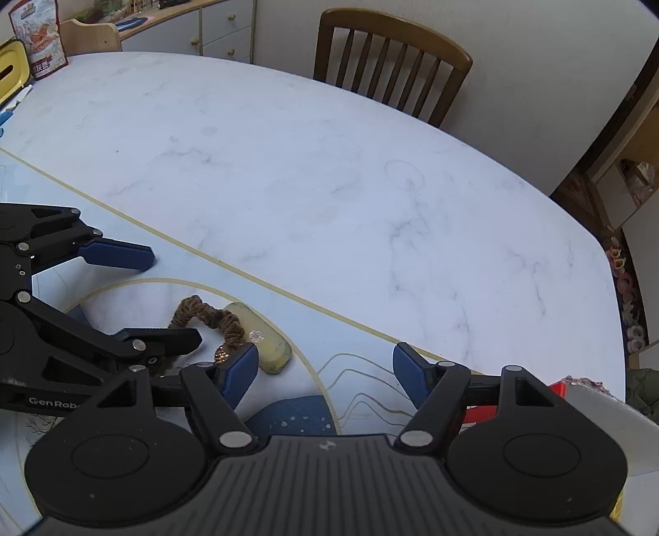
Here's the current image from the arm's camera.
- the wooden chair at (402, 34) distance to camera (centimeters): 66.4
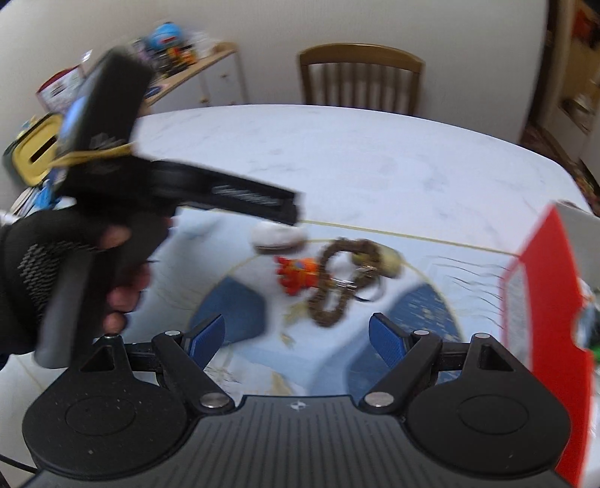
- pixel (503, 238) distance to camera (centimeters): 26.5
